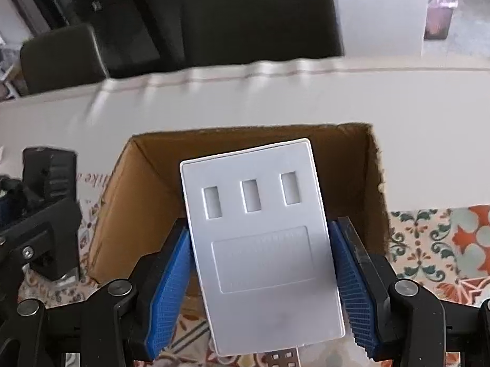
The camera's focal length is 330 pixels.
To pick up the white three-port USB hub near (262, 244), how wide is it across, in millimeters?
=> 47
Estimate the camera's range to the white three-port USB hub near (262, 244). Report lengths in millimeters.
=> 108
